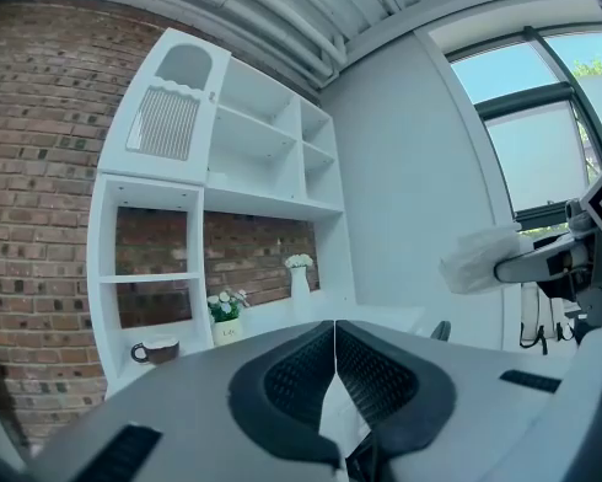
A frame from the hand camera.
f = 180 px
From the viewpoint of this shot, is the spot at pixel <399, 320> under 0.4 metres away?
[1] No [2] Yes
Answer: [1] No
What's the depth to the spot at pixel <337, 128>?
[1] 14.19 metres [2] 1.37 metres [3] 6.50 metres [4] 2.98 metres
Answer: [2] 1.37 metres
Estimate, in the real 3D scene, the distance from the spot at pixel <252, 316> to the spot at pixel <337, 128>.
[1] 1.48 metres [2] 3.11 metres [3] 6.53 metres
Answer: [1] 1.48 metres
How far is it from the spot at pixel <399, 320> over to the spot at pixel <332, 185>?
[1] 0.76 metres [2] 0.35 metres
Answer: [1] 0.76 metres
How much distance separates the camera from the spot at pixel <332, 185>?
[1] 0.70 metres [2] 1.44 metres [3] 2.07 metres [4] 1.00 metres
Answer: [4] 1.00 metres
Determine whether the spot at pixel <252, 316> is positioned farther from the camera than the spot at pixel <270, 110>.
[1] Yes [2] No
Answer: [2] No
